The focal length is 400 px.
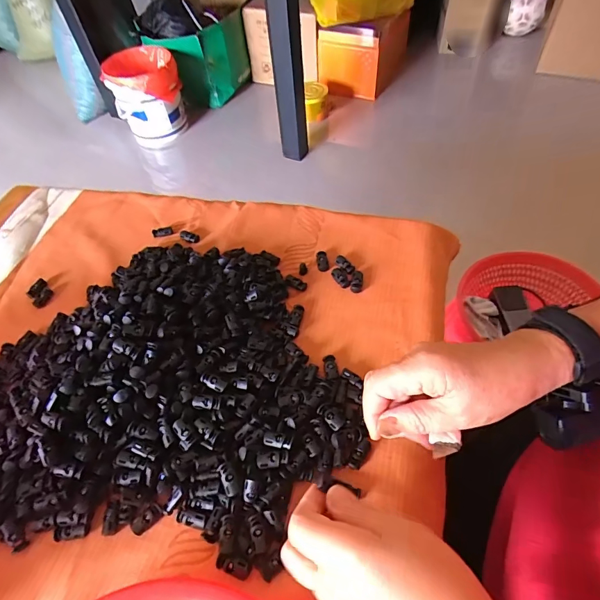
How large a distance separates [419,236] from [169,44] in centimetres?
141.7

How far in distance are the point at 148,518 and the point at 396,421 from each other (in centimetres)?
22.6

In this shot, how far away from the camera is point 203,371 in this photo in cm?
39.1

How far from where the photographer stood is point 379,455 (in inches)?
14.03

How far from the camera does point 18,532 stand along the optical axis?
336 mm

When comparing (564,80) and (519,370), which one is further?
(564,80)

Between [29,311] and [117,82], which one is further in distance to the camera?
[117,82]

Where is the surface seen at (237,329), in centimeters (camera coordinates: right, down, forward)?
(-6.5, 3.1, 41.4)

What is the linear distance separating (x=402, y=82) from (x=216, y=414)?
6.153ft

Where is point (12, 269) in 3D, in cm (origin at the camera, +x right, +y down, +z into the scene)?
(-39.6, -4.2, 54.9)

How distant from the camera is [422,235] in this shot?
52.5cm

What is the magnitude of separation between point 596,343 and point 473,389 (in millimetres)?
100

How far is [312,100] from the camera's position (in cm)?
156.0

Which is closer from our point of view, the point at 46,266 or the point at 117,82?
the point at 46,266

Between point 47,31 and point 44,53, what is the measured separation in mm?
145

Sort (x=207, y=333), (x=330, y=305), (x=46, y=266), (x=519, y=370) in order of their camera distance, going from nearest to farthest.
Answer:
(x=519, y=370) < (x=207, y=333) < (x=330, y=305) < (x=46, y=266)

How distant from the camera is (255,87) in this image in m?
1.724

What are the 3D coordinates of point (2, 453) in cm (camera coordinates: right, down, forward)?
(-26.8, 13.8, 35.8)

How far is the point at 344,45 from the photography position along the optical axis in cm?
155.7

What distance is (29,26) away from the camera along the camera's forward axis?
189.0 centimetres

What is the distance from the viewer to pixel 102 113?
1.680m

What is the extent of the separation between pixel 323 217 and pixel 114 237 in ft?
0.972

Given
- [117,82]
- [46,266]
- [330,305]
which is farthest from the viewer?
[117,82]
